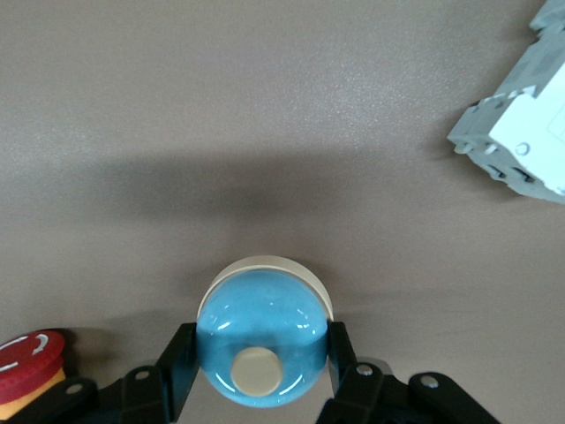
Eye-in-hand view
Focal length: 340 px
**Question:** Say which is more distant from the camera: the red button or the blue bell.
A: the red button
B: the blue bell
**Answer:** A: the red button

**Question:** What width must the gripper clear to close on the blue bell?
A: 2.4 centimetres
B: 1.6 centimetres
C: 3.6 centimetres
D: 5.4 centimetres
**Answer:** D: 5.4 centimetres

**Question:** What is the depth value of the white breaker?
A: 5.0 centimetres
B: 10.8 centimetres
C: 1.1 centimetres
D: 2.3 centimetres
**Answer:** B: 10.8 centimetres

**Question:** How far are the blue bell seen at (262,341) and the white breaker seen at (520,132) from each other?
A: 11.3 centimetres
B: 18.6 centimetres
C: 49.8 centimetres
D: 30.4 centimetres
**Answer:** A: 11.3 centimetres

